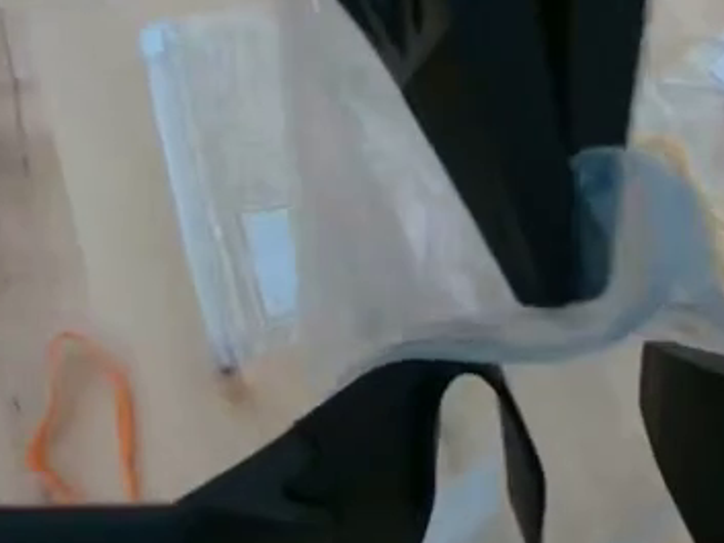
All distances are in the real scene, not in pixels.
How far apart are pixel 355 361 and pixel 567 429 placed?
86 millimetres

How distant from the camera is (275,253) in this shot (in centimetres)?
27.9

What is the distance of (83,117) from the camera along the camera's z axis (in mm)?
301

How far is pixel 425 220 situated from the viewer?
0.282 metres

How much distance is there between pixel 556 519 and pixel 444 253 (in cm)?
11.3

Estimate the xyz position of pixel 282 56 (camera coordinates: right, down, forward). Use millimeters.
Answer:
(-35, -99, 312)

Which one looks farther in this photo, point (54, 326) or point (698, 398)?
point (54, 326)

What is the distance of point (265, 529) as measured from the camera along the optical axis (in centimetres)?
4.9

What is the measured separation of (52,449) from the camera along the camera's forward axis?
256mm

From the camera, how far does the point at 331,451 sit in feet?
0.231

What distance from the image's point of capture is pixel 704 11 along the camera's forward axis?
321 millimetres

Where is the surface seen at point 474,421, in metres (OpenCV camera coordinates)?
(0.044, 0.058, 0.254)

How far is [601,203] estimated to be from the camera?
7.7 cm

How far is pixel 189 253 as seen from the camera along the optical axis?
0.917 feet

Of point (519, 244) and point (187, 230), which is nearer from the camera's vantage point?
point (519, 244)

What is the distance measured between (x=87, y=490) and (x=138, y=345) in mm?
53

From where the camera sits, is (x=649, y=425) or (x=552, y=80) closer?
(x=552, y=80)

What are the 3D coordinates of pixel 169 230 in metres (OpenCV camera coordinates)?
(-0.076, -0.017, 0.283)

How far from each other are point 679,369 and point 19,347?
24.8cm

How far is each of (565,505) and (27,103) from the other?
0.274m

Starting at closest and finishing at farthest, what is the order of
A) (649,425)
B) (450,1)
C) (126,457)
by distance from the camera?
1. (450,1)
2. (649,425)
3. (126,457)

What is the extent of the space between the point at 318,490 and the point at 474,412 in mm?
201

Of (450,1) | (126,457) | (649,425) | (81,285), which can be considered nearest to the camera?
(450,1)
